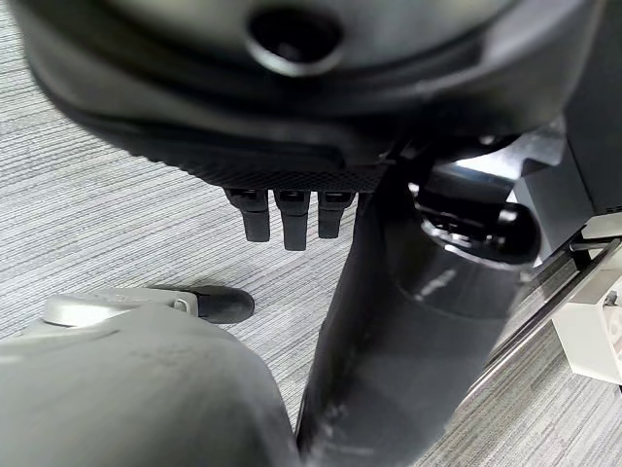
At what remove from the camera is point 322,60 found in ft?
0.151

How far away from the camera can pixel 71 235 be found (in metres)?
0.523

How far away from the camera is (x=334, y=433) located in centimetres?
9.2

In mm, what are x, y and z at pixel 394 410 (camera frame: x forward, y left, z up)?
(80, -19, -45)

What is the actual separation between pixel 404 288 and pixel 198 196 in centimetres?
61.4

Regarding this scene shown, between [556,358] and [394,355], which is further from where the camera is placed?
[556,358]

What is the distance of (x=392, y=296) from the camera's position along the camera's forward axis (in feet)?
0.213

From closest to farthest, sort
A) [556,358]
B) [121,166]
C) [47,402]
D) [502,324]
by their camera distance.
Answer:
[502,324], [47,402], [121,166], [556,358]

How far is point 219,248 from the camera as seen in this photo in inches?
24.08

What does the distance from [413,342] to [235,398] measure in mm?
106

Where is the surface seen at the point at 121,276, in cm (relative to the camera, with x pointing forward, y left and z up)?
(54.7, 37.7, -6.1)

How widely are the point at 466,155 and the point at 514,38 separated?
0.071ft

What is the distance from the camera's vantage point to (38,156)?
50.8 cm

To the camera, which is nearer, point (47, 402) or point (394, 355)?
point (394, 355)

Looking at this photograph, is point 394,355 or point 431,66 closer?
point 431,66

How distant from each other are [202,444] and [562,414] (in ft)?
4.511

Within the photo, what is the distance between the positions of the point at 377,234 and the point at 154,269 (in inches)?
23.89

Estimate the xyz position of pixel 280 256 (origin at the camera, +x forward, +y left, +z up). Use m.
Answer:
(0.659, 0.100, -0.028)

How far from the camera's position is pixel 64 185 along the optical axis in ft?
1.710

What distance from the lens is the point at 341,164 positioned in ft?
0.224

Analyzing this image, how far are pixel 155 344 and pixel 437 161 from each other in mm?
180

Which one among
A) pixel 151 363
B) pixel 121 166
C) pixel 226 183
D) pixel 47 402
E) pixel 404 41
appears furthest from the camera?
pixel 121 166

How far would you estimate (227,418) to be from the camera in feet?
0.412
